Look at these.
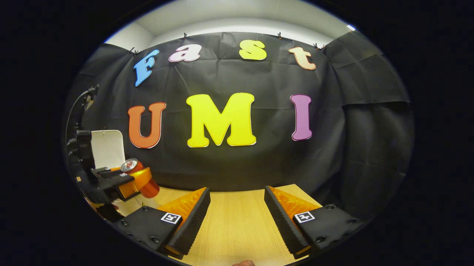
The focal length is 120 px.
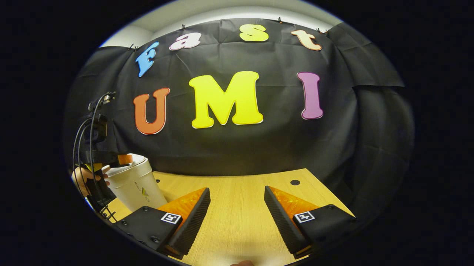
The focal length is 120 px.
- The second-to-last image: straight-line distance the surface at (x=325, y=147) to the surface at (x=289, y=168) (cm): 32
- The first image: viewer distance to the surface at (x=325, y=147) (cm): 66
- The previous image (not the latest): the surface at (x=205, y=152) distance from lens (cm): 62
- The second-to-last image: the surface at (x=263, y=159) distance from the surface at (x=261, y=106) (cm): 34
